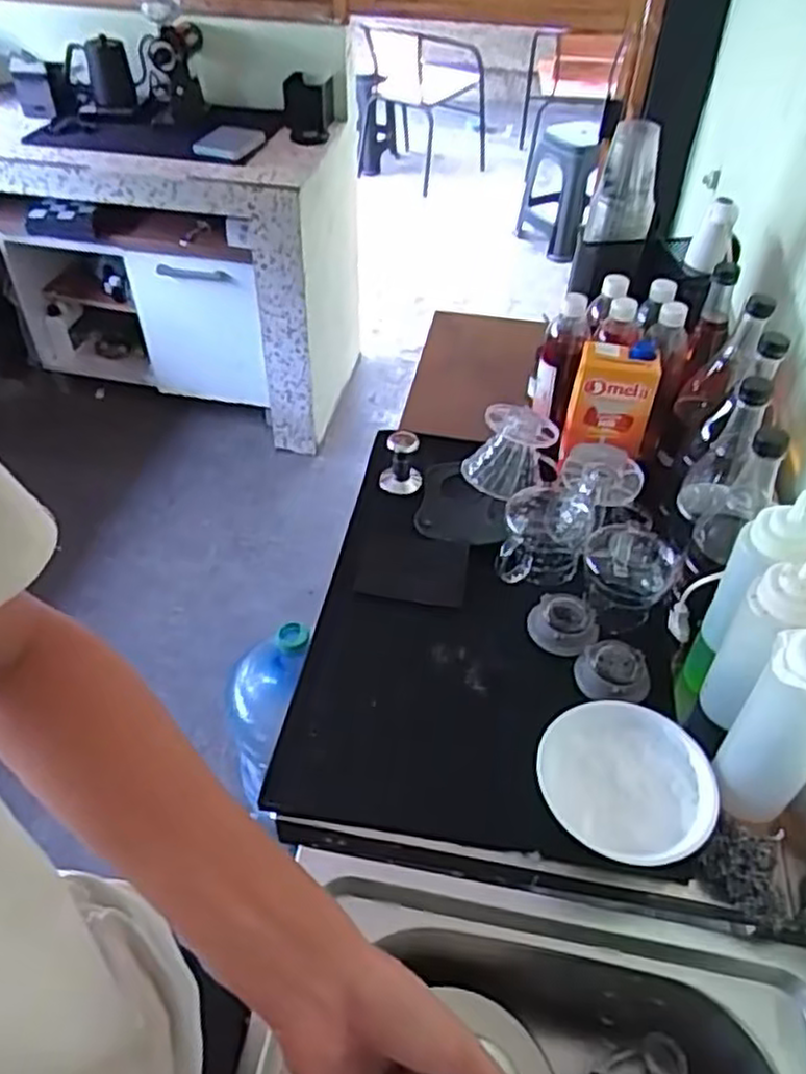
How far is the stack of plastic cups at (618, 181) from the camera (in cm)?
112.1
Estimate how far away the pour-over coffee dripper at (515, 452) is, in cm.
104.0
